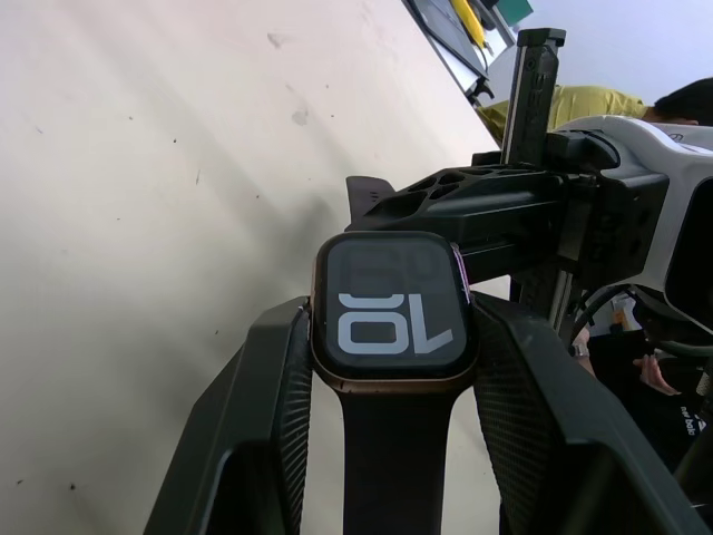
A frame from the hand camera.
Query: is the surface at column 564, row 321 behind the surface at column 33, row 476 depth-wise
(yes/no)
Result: Yes.
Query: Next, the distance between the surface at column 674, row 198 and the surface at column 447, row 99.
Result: 41.2 cm.
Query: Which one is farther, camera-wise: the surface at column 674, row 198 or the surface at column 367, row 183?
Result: The surface at column 367, row 183.
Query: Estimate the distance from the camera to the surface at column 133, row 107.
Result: 16.1 cm.
